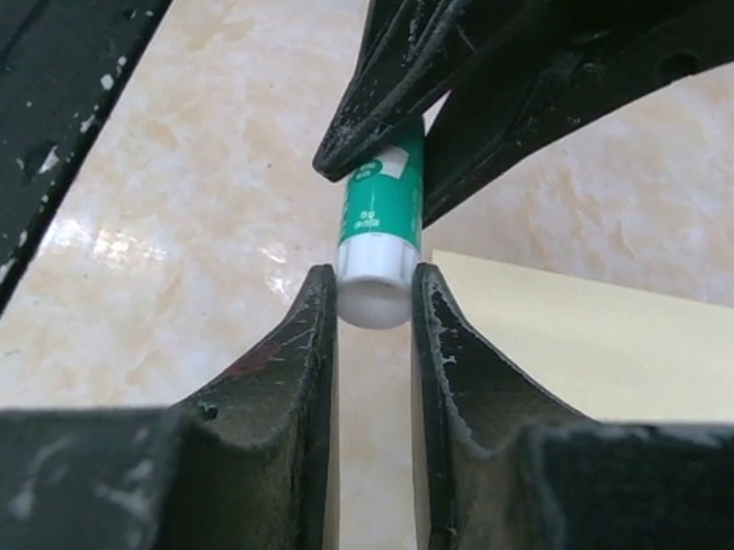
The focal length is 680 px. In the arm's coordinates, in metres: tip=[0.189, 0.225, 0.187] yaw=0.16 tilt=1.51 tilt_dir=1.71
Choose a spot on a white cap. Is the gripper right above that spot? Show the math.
White cap: pixel (378, 257)
Where the gripper would land: (382, 284)
Gap right in the image: about -0.003 m
Gap up in the image: about 0.000 m
Image right, in the arm's axes = (cos(yaw), sin(yaw)) = (cos(0.16), sin(0.16)) = (0.987, 0.159)
Image up, in the arm's axes = (-sin(yaw), cos(yaw)) = (-0.159, 0.987)
Move = gap right * image right + gap up * image up = -0.003 * (0.987, 0.159) + 0.000 * (-0.159, 0.987) = (-0.003, 0.000) m
Target = tip + move = (0.189, 0.225) + (-0.003, 0.000) = (0.186, 0.225) m
Distance to move = sqrt((-0.003)^2 + 0.000^2) = 0.003 m
Lined up (within 0.02 m)? 0.003 < 0.02, so yes
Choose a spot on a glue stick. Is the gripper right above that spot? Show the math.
Glue stick: pixel (383, 187)
Where the gripper would land: (382, 284)
Gap right in the image: about -0.002 m
Gap up in the image: about 0.021 m
Image right, in the arm's axes = (cos(yaw), sin(yaw)) = (cos(0.16), sin(0.16)) = (0.987, 0.159)
Image up, in the arm's axes = (-sin(yaw), cos(yaw)) = (-0.159, 0.987)
Move = gap right * image right + gap up * image up = -0.002 * (0.987, 0.159) + 0.021 * (-0.159, 0.987) = (-0.005, 0.020) m
Target = tip + move = (0.189, 0.225) + (-0.005, 0.020) = (0.184, 0.245) m
Distance to move = sqrt((-0.005)^2 + 0.020^2) = 0.021 m
Lined up (within 0.02 m)? 0.021 >= 0.02, so no
